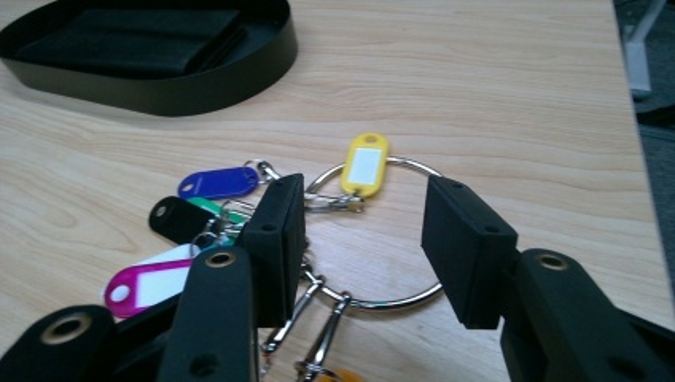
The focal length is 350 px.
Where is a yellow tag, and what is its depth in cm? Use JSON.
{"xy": [362, 179], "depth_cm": 17.9}
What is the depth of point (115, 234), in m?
0.184
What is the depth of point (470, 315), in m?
0.079
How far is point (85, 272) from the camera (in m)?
0.170
